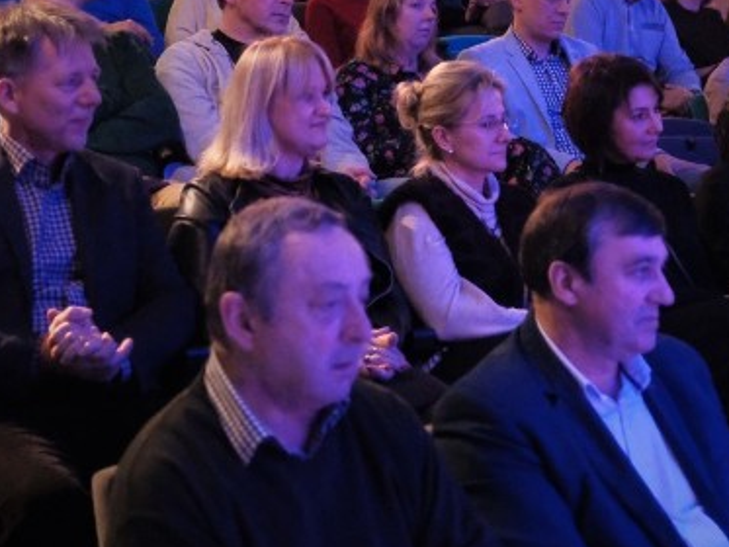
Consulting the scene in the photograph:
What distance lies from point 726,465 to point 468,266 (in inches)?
48.7

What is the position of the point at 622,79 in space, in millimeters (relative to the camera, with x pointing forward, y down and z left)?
(3892, -460, -609)

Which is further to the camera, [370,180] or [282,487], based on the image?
[370,180]

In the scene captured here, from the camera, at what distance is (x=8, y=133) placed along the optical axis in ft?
9.91

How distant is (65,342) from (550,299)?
2.75 ft

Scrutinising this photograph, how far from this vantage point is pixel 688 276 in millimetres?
3923

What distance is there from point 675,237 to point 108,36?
1.50 metres

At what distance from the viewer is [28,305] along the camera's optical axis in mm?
2936

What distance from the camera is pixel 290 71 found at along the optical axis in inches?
129

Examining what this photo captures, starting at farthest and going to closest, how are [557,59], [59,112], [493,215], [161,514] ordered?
[557,59], [493,215], [59,112], [161,514]

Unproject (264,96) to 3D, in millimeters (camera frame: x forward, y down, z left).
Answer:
(3292, -348, 195)

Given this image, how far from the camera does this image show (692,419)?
2410mm

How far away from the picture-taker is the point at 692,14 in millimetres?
6660

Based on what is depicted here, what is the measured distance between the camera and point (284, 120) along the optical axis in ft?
10.8

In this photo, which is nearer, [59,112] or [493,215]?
[59,112]

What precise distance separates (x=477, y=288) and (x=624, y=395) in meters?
1.15

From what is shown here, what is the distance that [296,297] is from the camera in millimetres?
1965

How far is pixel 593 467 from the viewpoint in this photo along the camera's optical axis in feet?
7.41

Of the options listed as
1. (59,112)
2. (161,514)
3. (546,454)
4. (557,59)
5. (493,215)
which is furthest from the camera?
(557,59)

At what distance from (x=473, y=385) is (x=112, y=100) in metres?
2.06

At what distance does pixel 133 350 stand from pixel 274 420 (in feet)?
3.20

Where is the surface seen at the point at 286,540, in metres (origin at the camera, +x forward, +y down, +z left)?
(1.92, 0.30, 0.09)

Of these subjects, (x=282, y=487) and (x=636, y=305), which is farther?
(x=636, y=305)
